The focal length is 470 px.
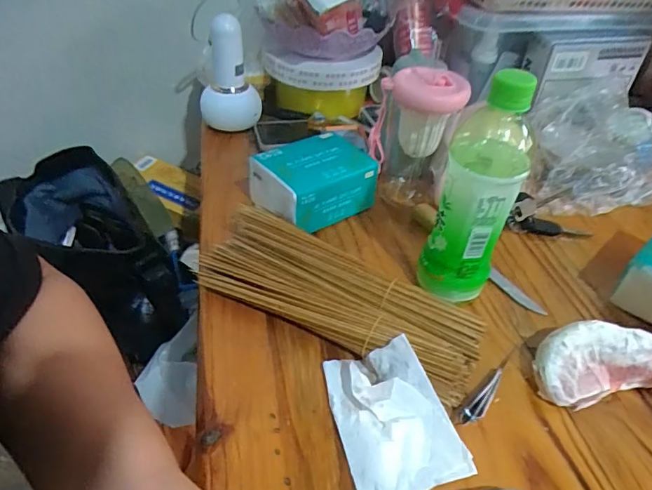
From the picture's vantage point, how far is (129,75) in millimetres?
927

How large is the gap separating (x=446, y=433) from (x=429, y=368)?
0.159 feet

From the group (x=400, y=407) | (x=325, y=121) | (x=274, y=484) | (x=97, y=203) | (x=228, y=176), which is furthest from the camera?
(x=97, y=203)

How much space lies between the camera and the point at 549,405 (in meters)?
0.381

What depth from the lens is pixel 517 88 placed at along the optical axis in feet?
1.086

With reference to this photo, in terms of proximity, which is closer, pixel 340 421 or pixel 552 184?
pixel 340 421

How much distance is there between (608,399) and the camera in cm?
38.9

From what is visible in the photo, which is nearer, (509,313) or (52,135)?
(509,313)

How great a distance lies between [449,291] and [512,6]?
1.274 feet

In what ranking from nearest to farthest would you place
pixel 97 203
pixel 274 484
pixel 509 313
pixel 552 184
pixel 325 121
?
pixel 274 484 < pixel 509 313 < pixel 552 184 < pixel 325 121 < pixel 97 203

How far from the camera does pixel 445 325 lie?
40.0cm

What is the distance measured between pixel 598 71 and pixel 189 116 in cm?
67.5

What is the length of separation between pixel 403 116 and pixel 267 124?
278mm

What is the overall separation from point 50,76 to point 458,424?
3.394ft

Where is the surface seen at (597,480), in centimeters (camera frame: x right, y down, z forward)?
(19.8, 17.1, 34.2)

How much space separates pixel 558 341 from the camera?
1.276ft

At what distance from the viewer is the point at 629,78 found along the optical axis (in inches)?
25.52

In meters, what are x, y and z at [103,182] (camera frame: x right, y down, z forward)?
(-0.370, -0.104, 0.780)

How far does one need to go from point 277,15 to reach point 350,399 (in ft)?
1.799

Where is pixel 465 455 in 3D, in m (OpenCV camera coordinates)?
(0.100, 0.152, 0.339)

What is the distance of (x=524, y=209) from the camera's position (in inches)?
21.74

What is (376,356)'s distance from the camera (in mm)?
382

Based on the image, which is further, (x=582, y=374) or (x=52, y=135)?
(x=52, y=135)
